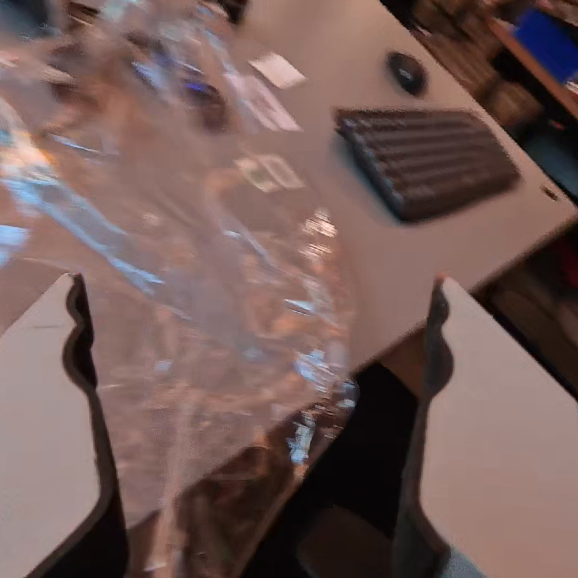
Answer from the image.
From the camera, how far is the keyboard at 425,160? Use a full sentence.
The keyboard at 425,160 appears at a camera distance of 0.723 meters.
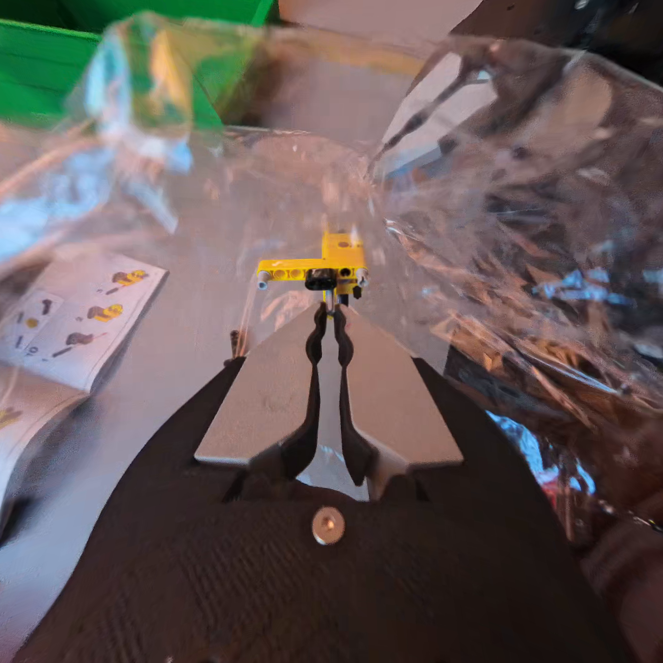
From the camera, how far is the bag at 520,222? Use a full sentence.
The bag at 520,222 appears at a camera distance of 0.255 meters.
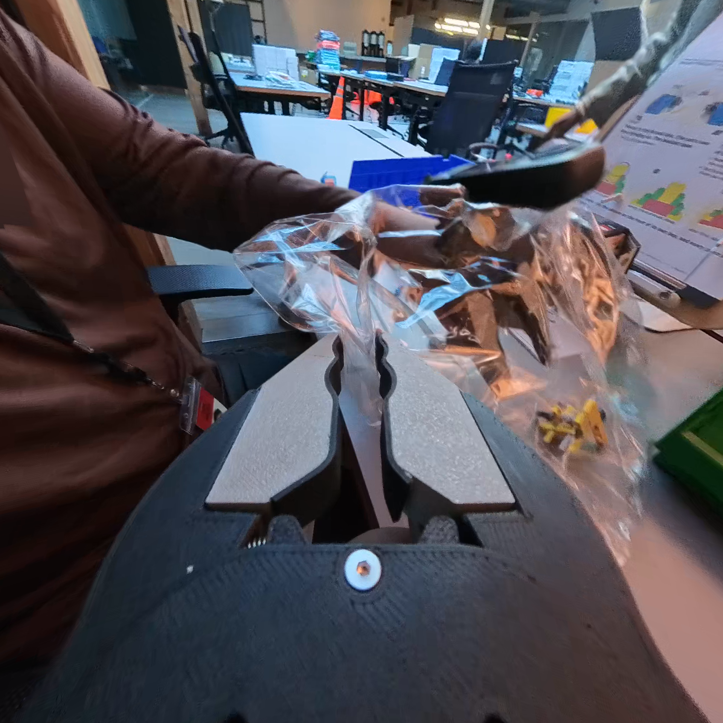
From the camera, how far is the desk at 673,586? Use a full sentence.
The desk at 673,586 appears at a camera distance of 0.221 meters.
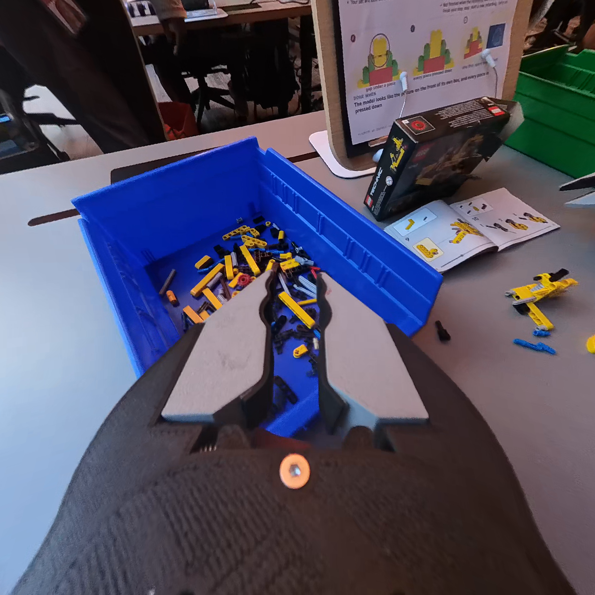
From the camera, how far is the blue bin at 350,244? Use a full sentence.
The blue bin at 350,244 appears at a camera distance of 0.252 meters.
